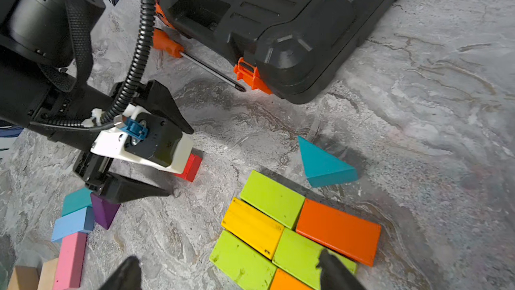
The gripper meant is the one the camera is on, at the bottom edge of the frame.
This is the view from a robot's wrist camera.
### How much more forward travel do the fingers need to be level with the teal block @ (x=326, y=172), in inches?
4.8 inches forward.

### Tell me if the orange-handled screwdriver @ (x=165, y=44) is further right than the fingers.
Nope.

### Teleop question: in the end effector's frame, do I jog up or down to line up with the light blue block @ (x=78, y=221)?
Move the gripper down.

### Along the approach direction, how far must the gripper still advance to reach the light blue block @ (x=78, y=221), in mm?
Around 195 millimeters to go.

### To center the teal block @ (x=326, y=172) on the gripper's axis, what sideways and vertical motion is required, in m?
Move 0.079 meters right and 0.050 meters down.

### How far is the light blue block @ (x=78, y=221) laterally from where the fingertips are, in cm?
My estimate is 20.5 centimeters left.

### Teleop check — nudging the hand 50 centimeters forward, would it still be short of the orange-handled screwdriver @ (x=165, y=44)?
Nope.

